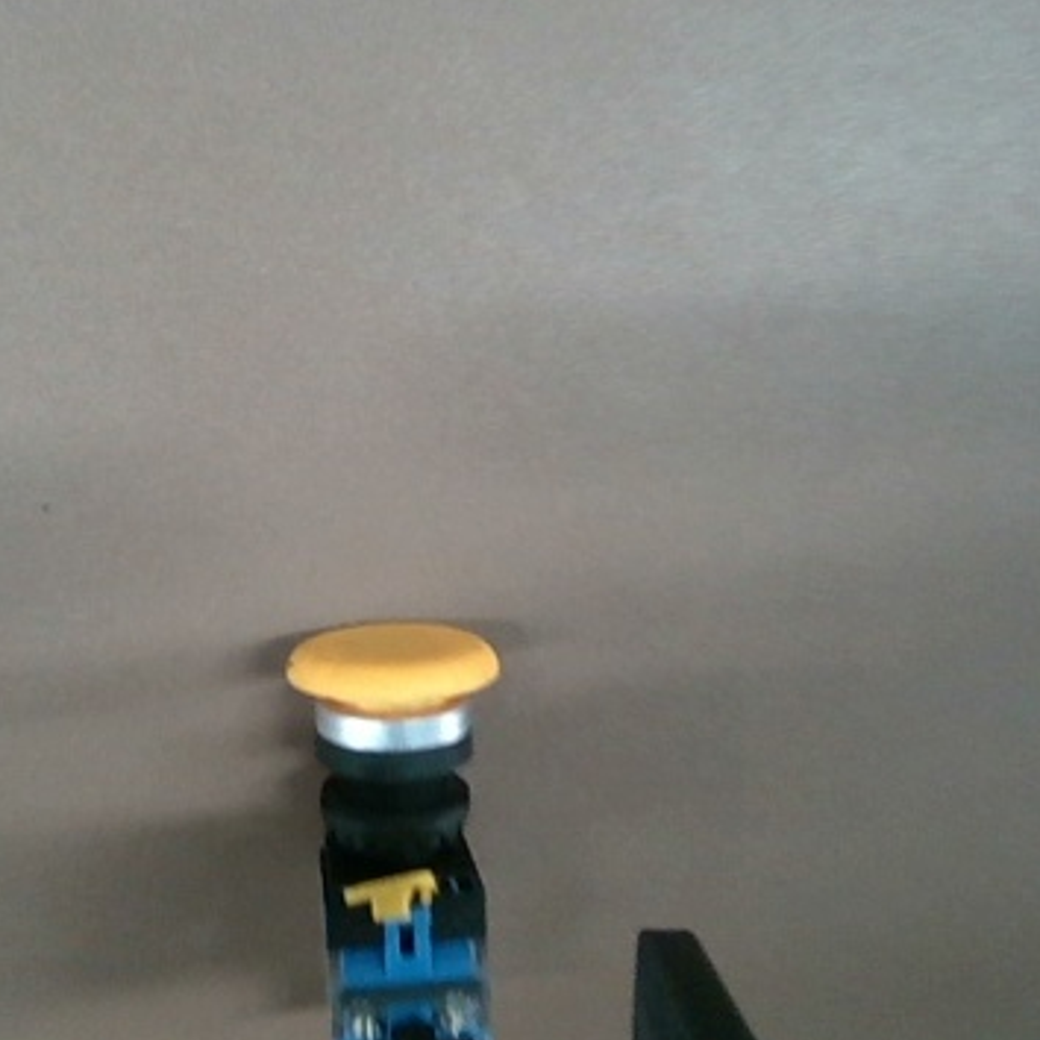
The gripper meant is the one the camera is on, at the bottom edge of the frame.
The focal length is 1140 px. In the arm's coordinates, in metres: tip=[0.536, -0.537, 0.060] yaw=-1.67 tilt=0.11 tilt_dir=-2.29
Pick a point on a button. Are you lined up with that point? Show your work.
Button: pixel (395, 847)
Spot straight below the gripper: (293, 823)
Gap right in the image ≈ 0.017 m
Gap up in the image ≈ 0.007 m (measured in the arm's xy plane; from this camera angle, the point appears below the landing spot)
Image right, in the arm's axes = (cos(yaw), sin(yaw)) = (cos(-1.67), sin(-1.67)) = (-0.099, -0.995)
Image up, in the arm's axes = (-sin(yaw), cos(yaw)) = (0.995, -0.099)
Move = gap right · image right + gap up · image up = 0.017 · (-0.099, -0.995) + 0.007 · (0.995, -0.099) = (0.005, -0.018) m
Target = tip + move = (0.536, -0.537) + (0.005, -0.018) = (0.541, -0.555) m
Length of the move = √(0.005² + (-0.018)²) = 0.019 m
Lined up (within 0.02 m)? 0.019 < 0.02, so yes
